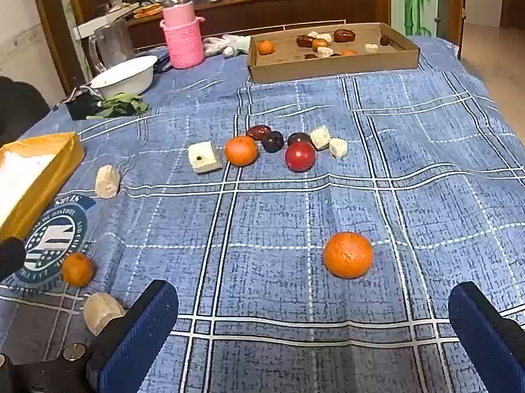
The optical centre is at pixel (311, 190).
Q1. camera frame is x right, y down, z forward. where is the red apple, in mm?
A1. (-9, -33, 323)

